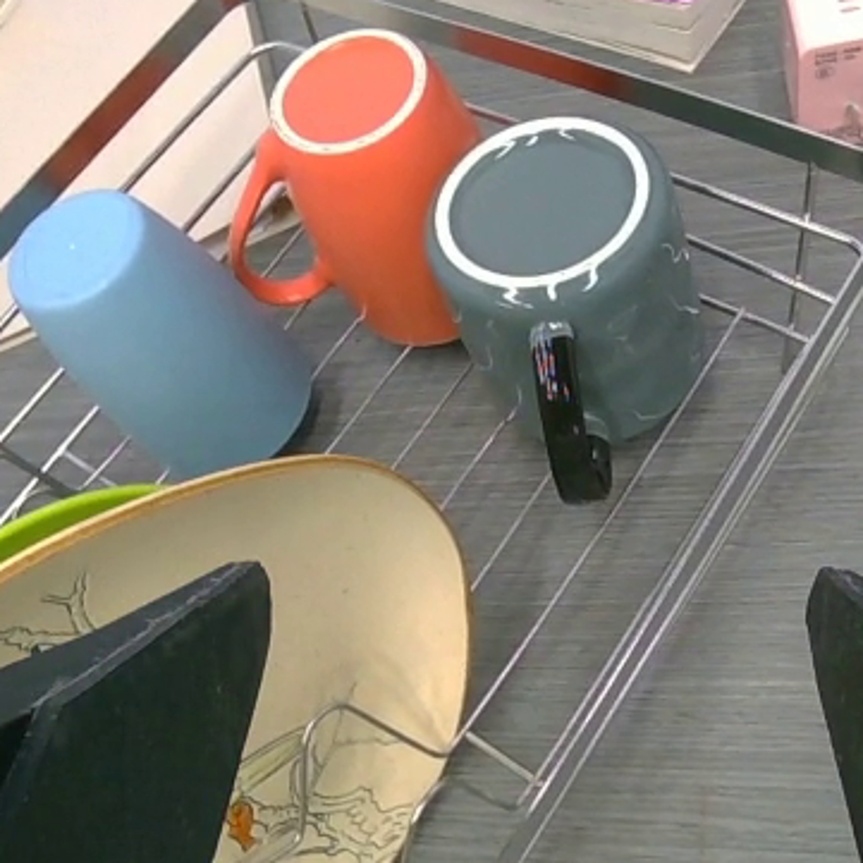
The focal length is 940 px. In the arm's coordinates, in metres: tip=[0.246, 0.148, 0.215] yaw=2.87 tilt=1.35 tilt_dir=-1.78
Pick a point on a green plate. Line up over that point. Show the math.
Green plate: at (17, 527)
Spot straight below the gripper: (689, 788)
Offset right in the image: about -0.161 m
Offset up in the image: about 0.051 m
Image right, in the arm's axes = (cos(yaw), sin(yaw)) = (cos(2.87), sin(2.87)) = (-0.963, 0.268)
Image up, in the arm's axes = (-sin(yaw), cos(yaw)) = (-0.268, -0.963)
Move = offset right * image right + offset up * image up = -0.161 * (-0.963, 0.268) + 0.051 * (-0.268, -0.963) = (0.141, -0.092) m
Goal = tip + move = (0.246, 0.148) + (0.141, -0.092) = (0.387, 0.056) m
Length of the move = sqrt(0.141^2 + (-0.092)^2) = 0.168 m
Already lined up (within 0.02 m)? 0.168 >= 0.02, so no
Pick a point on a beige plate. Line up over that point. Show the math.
Beige plate: at (359, 553)
Spot straight below the gripper: (689, 788)
Offset right in the image: about -0.073 m
Offset up in the image: about 0.046 m
Image right, in the arm's axes = (cos(yaw), sin(yaw)) = (cos(2.87), sin(2.87)) = (-0.963, 0.268)
Image up, in the arm's axes = (-sin(yaw), cos(yaw)) = (-0.268, -0.963)
Move = offset right * image right + offset up * image up = -0.073 * (-0.963, 0.268) + 0.046 * (-0.268, -0.963) = (0.058, -0.064) m
Goal = tip + move = (0.246, 0.148) + (0.058, -0.064) = (0.304, 0.084) m
Length of the move = sqrt(0.058^2 + (-0.064)^2) = 0.086 m
Already lined up (within 0.02 m)? 0.086 >= 0.02, so no
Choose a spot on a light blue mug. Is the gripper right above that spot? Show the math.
Light blue mug: at (178, 355)
Spot straight below the gripper: (689, 788)
Offset right in the image: about -0.159 m
Offset up in the image: about 0.134 m
Image right, in the arm's axes = (cos(yaw), sin(yaw)) = (cos(2.87), sin(2.87)) = (-0.963, 0.268)
Image up, in the arm's axes = (-sin(yaw), cos(yaw)) = (-0.268, -0.963)
Move = offset right * image right + offset up * image up = -0.159 * (-0.963, 0.268) + 0.134 * (-0.268, -0.963) = (0.117, -0.172) m
Goal = tip + move = (0.246, 0.148) + (0.117, -0.172) = (0.363, -0.024) m
Length of the move = sqrt(0.117^2 + (-0.172)^2) = 0.208 m
Lined up (within 0.02 m)? 0.208 >= 0.02, so no
